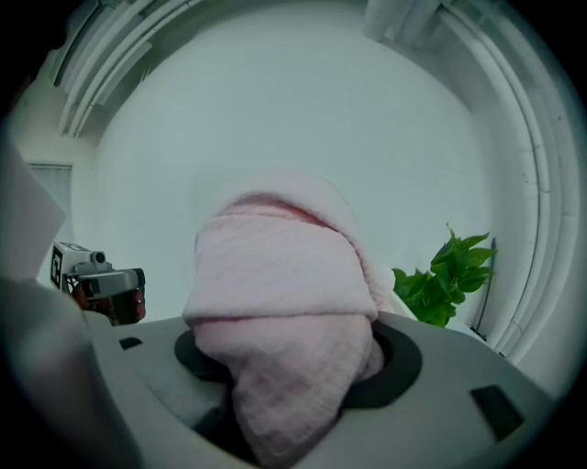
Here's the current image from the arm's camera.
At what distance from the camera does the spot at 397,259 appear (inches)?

about 18.7 in

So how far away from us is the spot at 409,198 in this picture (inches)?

about 16.9 in

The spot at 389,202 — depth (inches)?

about 17.4 in

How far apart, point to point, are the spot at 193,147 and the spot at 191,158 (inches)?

about 1.7 in

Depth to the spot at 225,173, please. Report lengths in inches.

about 17.7 in

